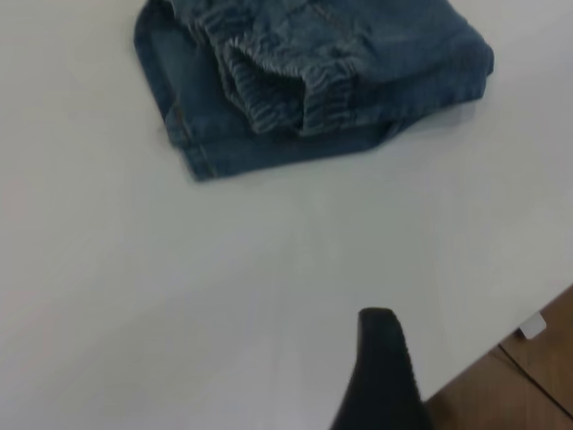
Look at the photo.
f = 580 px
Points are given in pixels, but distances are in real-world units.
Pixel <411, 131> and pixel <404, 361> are 43.6 cm apart.
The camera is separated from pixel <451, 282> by 45.1 cm.
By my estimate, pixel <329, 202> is 48.1 cm from the camera.
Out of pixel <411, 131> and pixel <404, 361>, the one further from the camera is pixel <411, 131>.
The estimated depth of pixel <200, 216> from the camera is 47.4 cm.
